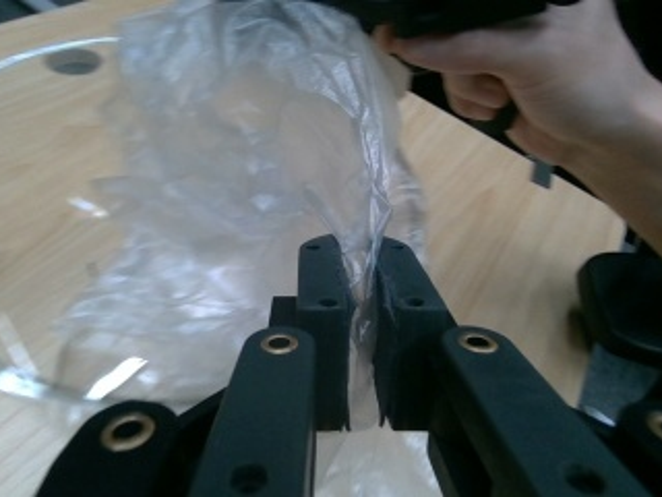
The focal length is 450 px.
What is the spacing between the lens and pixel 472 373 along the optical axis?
66 millimetres

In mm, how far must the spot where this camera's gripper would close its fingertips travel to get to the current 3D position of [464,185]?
361

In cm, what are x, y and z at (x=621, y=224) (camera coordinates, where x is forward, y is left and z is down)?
(47.1, -29.5, -2.4)

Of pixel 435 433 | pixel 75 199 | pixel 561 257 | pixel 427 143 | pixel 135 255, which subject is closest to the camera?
pixel 435 433

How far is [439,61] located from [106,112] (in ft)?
1.055

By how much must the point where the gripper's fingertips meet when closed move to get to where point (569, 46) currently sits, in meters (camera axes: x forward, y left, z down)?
(0.061, -0.087, -0.084)

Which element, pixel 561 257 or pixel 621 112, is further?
pixel 561 257

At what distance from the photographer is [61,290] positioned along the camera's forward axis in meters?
0.274

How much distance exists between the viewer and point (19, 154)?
32.9cm

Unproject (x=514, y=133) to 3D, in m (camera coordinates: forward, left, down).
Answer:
(0.234, -0.093, -0.059)

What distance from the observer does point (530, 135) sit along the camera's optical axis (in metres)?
0.228

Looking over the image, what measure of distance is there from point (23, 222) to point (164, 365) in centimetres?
14.6

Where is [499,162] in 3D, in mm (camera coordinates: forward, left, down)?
(486, -178, -91)

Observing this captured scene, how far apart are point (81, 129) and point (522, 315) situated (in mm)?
388

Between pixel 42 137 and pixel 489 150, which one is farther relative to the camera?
pixel 489 150

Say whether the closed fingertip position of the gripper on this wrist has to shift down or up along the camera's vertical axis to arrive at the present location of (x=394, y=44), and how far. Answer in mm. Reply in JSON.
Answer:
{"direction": "up", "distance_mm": 85}

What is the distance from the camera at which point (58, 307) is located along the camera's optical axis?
0.266 metres

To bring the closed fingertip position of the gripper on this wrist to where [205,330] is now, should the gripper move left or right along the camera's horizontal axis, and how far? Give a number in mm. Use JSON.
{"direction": "left", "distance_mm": 80}

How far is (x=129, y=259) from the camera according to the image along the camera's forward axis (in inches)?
11.30

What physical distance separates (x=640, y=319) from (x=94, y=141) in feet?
1.401

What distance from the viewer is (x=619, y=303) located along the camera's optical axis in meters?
0.322

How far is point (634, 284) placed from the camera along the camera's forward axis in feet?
1.090

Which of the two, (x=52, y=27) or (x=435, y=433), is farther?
(x=52, y=27)

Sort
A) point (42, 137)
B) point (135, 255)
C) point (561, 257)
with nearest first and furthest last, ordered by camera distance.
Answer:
1. point (135, 255)
2. point (42, 137)
3. point (561, 257)

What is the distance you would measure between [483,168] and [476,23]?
33.5 centimetres

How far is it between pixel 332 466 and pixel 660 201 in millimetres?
221

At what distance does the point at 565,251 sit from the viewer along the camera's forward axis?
0.422 metres
